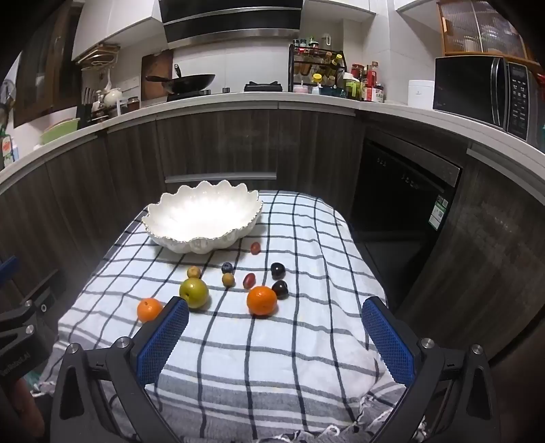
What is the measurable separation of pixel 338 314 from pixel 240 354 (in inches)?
5.89

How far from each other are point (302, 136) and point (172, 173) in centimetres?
66.0

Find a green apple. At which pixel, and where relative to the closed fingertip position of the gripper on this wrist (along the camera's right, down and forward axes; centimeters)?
(193,292), offset (-12.2, 4.8, 15.9)

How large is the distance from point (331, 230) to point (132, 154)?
41.10 inches

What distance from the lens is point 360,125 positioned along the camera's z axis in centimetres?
81.4

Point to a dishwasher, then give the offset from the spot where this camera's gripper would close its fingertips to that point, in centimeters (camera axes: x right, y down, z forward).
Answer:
[405,191], offset (40.9, -17.6, 42.9)

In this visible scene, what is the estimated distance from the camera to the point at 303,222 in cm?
51.8

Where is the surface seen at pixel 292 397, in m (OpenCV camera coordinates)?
(0.020, 0.189, 0.192)

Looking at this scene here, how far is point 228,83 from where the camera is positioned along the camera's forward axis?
1.117 meters

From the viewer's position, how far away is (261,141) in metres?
0.875

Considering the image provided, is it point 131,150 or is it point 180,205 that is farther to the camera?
point 131,150

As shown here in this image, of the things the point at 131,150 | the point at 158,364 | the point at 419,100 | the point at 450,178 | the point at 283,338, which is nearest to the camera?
the point at 158,364

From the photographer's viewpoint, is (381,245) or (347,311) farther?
(381,245)

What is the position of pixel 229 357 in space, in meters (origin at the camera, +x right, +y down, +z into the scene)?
(-0.060, 0.162, 0.241)

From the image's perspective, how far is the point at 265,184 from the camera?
100.2 centimetres

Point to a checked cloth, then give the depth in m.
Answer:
(273, 358), 0.242 m

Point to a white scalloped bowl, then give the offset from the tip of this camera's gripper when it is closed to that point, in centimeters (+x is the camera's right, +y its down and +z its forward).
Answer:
[204, 218], offset (-18.4, -8.1, 39.6)

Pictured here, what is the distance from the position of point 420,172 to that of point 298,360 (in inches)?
22.03

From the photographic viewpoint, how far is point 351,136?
0.852 meters

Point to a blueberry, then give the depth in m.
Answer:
[227,268], 0.374 m

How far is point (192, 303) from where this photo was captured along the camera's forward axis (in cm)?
28.8

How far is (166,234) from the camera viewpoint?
447 mm
